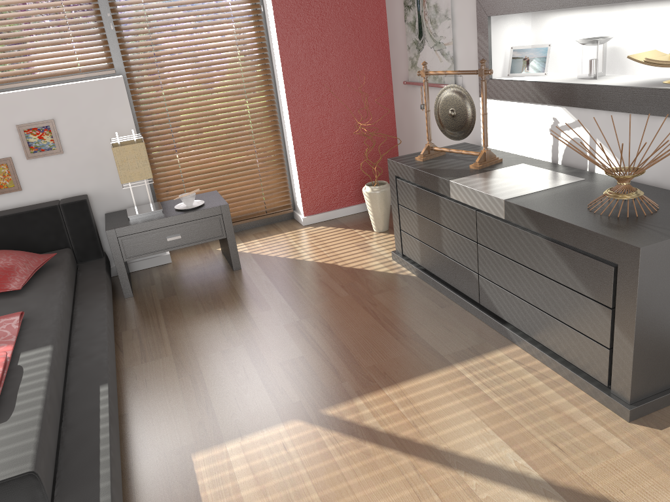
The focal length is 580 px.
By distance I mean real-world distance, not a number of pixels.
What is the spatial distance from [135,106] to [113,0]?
2.10ft

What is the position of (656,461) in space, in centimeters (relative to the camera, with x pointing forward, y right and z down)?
(173, 96, 63)

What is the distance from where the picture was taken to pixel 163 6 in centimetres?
364

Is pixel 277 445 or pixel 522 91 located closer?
pixel 277 445

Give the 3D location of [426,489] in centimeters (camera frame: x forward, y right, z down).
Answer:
(174, 27, 72)

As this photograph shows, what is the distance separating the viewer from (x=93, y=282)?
125 inches

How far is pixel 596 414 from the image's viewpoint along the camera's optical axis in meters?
1.96

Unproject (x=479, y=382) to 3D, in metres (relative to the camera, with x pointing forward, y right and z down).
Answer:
(2.21, 0.55, 0.50)

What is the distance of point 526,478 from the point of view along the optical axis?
173cm

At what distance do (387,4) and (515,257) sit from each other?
2408mm

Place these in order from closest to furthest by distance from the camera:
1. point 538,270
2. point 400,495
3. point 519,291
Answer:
point 400,495 → point 538,270 → point 519,291

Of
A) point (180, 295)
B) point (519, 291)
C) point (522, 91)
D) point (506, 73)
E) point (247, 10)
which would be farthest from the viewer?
point (247, 10)

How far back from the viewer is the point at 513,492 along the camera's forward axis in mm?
1688

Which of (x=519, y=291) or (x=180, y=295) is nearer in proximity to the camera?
(x=519, y=291)

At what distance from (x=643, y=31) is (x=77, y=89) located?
2943 millimetres

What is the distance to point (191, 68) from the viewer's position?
3804mm

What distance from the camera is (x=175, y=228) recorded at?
11.1 feet

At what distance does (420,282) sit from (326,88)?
1659 millimetres

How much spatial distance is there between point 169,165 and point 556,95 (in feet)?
8.38

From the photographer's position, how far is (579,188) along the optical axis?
2298 mm

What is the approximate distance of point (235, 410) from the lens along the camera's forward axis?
223 centimetres

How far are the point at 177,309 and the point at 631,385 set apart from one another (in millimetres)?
2220

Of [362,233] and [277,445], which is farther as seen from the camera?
[362,233]
